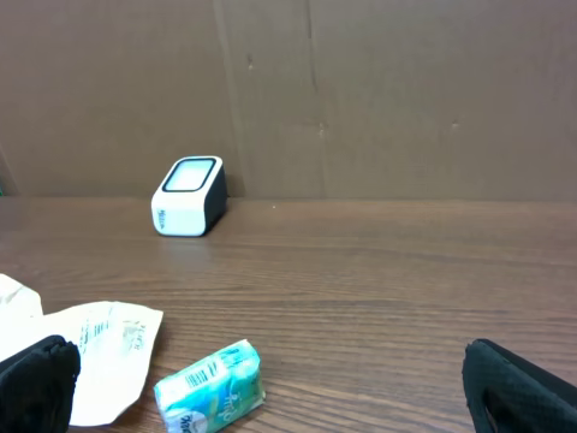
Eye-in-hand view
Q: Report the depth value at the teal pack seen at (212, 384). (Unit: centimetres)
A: 26.9
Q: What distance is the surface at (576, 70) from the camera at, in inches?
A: 18.8
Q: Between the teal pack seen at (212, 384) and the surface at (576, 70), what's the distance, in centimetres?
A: 54.0
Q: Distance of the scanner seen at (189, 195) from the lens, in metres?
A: 0.569
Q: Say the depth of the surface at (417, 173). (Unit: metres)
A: 0.591
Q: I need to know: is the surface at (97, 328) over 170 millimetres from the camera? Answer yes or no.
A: yes
